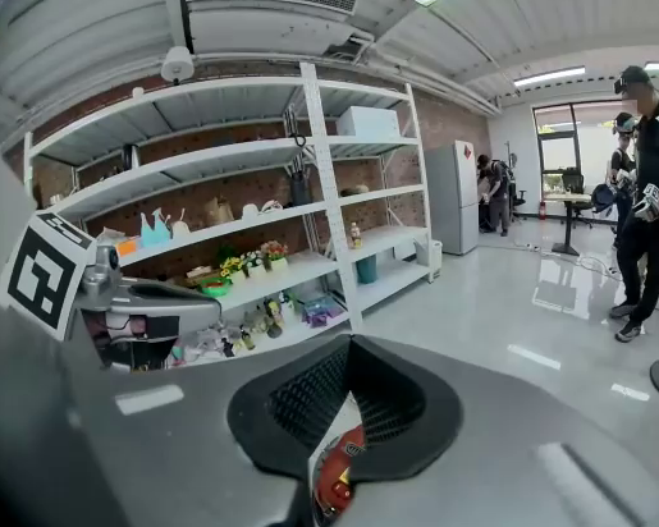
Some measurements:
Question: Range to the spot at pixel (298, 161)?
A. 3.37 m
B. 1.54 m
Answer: B. 1.54 m

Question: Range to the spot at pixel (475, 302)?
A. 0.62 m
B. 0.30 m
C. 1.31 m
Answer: C. 1.31 m

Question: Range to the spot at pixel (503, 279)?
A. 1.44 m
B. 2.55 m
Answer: A. 1.44 m

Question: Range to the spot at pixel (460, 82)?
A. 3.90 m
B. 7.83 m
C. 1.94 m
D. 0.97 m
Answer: C. 1.94 m

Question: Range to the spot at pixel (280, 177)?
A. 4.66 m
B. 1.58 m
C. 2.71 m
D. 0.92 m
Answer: B. 1.58 m

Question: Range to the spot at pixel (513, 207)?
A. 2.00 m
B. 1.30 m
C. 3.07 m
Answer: C. 3.07 m

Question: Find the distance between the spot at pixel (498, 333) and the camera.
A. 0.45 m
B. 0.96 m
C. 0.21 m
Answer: B. 0.96 m

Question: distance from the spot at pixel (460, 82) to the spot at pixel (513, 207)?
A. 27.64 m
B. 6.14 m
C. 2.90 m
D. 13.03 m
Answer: C. 2.90 m

